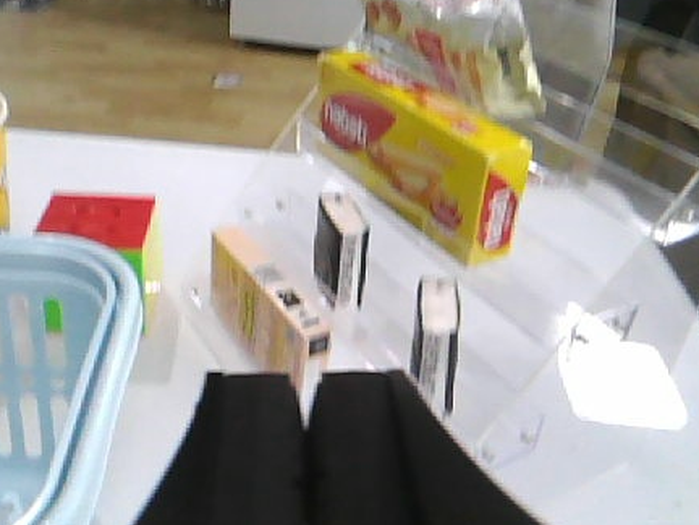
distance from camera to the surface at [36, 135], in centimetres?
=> ~93.6 cm
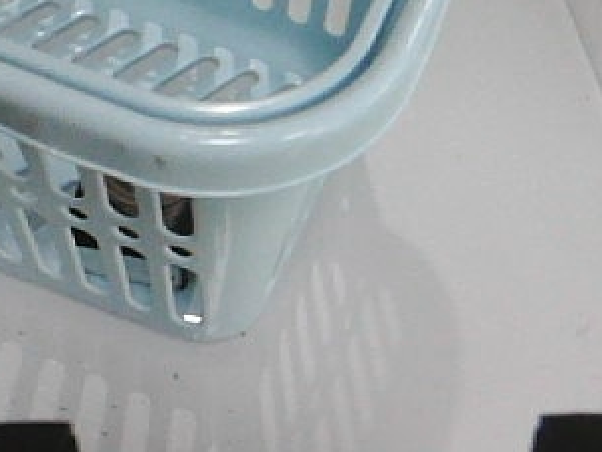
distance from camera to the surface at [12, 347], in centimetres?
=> ~40.1 cm
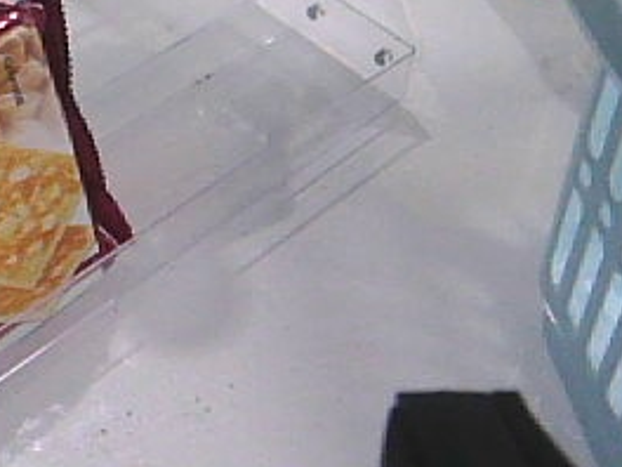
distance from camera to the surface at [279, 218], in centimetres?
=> ~51.6 cm
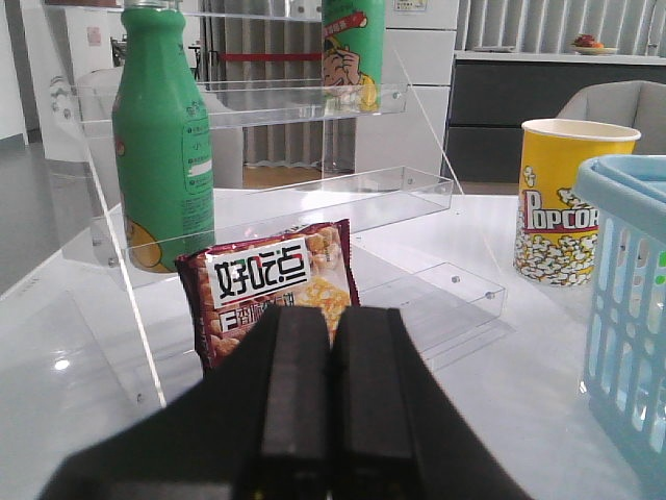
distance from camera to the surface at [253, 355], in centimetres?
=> ~9.4 cm
